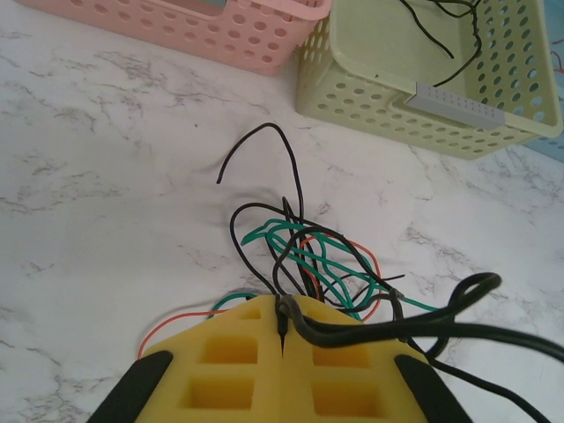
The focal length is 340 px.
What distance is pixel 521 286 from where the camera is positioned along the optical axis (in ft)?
1.090

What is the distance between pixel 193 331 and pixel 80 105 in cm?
22.2

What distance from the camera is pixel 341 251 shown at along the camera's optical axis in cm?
27.3

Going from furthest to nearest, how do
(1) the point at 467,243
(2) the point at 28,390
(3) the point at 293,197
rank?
(1) the point at 467,243 > (3) the point at 293,197 > (2) the point at 28,390

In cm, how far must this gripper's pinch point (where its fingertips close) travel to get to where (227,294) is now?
14.7

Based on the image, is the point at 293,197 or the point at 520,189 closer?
the point at 293,197

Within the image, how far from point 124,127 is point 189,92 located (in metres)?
0.056

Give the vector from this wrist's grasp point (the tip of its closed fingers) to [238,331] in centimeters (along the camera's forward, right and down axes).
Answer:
(-2.3, -1.0, -0.4)

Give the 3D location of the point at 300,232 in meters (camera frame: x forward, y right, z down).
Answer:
(0.250, 0.015, 0.015)

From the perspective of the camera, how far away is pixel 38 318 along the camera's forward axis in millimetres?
195

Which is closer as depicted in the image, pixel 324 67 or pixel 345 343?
pixel 345 343

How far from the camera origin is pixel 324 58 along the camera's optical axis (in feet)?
0.750

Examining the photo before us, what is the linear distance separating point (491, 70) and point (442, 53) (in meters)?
0.055

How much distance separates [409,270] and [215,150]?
18.8cm

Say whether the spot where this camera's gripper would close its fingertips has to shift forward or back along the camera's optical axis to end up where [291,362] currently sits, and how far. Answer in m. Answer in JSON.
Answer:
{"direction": "back", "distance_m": 0.034}

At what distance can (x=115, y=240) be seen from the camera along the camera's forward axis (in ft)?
0.719

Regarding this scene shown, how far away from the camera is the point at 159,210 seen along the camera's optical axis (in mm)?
233

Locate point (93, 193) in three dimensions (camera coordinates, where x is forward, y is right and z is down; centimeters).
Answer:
(22.2, -12.1, -1.1)

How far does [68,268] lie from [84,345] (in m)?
0.047

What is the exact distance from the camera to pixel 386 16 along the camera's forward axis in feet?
1.171

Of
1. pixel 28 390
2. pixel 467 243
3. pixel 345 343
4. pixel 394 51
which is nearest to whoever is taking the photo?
pixel 345 343

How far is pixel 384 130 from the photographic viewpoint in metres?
0.299

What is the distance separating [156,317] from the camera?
21.6 centimetres

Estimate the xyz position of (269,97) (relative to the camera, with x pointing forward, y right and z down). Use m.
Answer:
(0.286, -0.009, -0.095)

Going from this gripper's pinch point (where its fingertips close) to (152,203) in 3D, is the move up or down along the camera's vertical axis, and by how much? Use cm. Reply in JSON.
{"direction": "up", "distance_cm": 3.5}

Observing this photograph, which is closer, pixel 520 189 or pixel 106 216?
pixel 106 216
